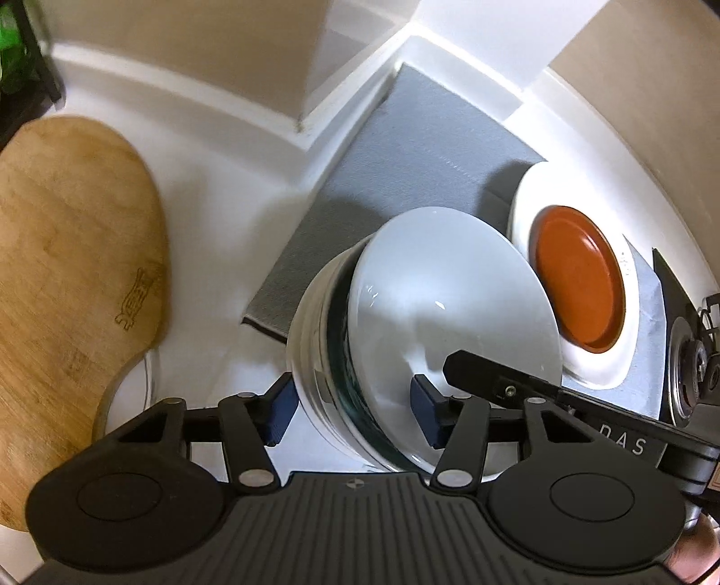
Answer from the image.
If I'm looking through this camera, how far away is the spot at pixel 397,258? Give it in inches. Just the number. 5.7
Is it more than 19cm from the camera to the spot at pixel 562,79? yes
